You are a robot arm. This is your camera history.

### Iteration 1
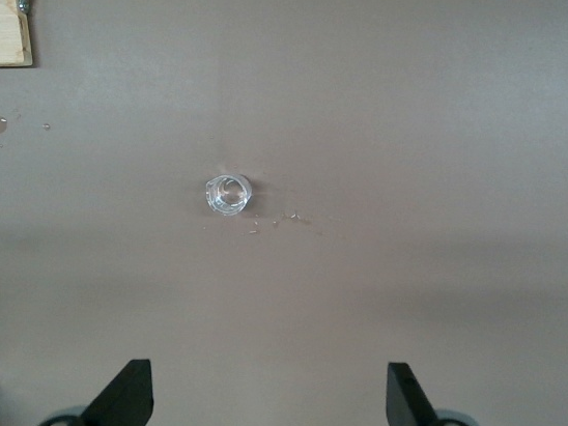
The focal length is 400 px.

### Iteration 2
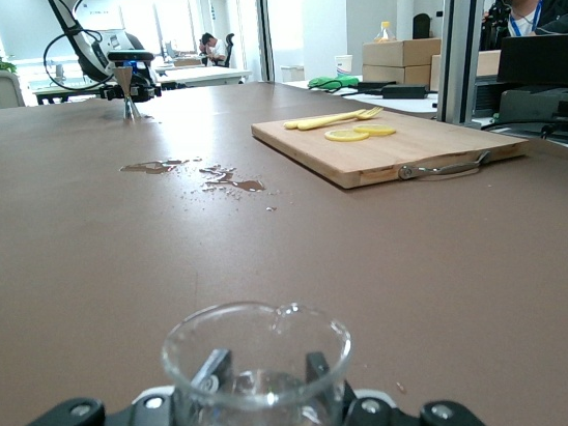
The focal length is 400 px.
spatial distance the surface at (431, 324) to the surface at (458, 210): 6.2in
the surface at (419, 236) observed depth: 11.4in
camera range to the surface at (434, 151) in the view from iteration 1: 20.5in
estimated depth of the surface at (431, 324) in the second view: 7.8in
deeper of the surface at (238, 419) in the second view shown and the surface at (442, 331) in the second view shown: The surface at (442, 331) in the second view shown
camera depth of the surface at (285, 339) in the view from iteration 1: 22.9in
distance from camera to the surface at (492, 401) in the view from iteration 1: 22.8in
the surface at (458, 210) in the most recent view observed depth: 12.9in
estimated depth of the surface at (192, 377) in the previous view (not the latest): 23.6in
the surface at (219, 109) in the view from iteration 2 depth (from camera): 39.5in
